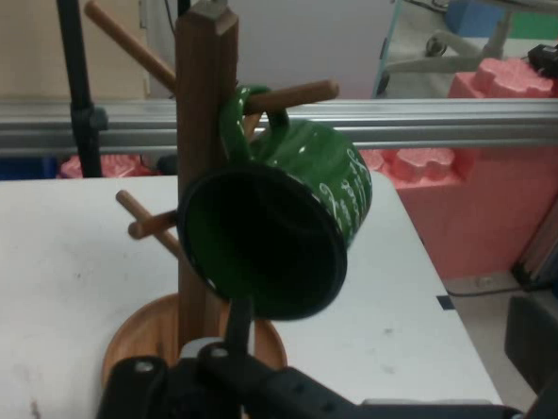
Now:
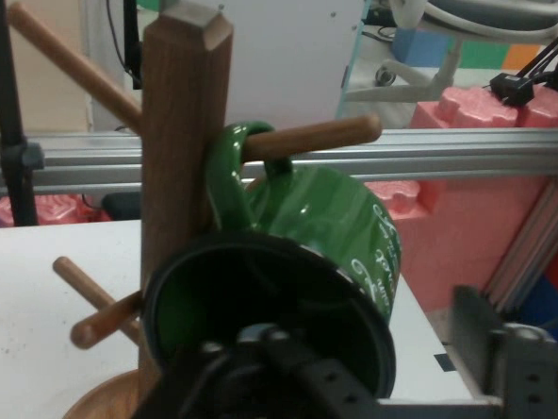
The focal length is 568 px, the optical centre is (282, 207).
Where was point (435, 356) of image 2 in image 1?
[437, 297]
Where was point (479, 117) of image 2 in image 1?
[513, 88]
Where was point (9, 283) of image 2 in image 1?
[80, 223]
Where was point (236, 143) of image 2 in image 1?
[240, 100]
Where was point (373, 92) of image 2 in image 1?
[421, 63]
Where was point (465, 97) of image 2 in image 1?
[501, 68]
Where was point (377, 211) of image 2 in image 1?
[350, 154]
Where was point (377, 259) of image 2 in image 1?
[342, 186]
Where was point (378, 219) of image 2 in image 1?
[349, 159]
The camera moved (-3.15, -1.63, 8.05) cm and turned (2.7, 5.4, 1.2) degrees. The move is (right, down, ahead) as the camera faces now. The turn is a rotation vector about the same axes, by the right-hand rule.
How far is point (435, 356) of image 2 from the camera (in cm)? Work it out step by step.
Same point in image 1: (437, 297)
Lens distortion: small
Without the rotation = (437, 297) rotated by (-2.7, -5.4, -1.2) degrees = (384, 320)
Parallax in x = 384 - 435 = -51 px
Pixels from centre = 384 - 282 = 102 px
Depth = (focal length * move right - pixels from centre * move ahead) / parallax = (568 * (-3.15) - 102 * 8.05) / (-51) = (-1789.2 - 821.1) / (-51) = -2610.3 / (-51) = 51.2 cm
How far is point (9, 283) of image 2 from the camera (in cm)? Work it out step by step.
Same point in image 1: (80, 223)
Lens distortion: small
Without the rotation = (80, 223) rotated by (-2.7, -5.4, -1.2) degrees = (17, 256)
Parallax in y = 256 - 283 = -27 px
Pixels from centre = 256 - 207 = 49 px
Depth = (focal length * move down - pixels from centre * move ahead) / parallax = (568 * (-1.63) - 49 * 8.05) / (-27) = (-925.84 - 394.45) / (-27) = -1320.29 / (-27) = 48.9 cm
